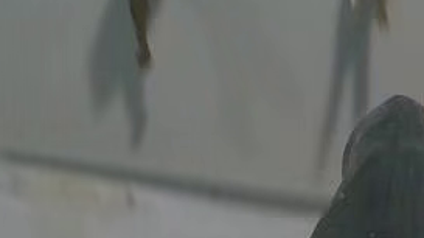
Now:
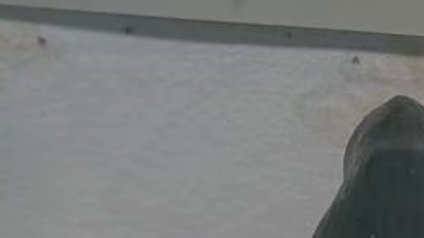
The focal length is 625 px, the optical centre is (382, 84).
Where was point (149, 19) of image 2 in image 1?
[233, 188]
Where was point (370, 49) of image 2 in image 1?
out of view
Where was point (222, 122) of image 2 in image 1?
out of view
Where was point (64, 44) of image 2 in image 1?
[152, 205]
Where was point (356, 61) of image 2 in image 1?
out of view
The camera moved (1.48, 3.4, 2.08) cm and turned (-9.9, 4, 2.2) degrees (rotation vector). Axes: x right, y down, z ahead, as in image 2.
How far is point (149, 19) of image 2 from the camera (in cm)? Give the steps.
Match in image 1: (233, 188)
Lens distortion: small
Without the rotation = (233, 188) rotated by (9.9, -4, -2.2) degrees = (191, 86)
Disparity in y = 86 - 19 = 67 px
Pixels from centre = 86 - 84 = 2 px
Depth = (focal length * move down - pixels from centre * move ahead) / disparity = (625 * 3.4 - 2 * 2.08) / 67 = (2125 - 4.16) / 67 = 2120.84 / 67 = 31.7 cm
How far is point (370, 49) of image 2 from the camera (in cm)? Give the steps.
Match in image 1: out of view, so can't triangulate
Estimated depth: about 29.4 cm
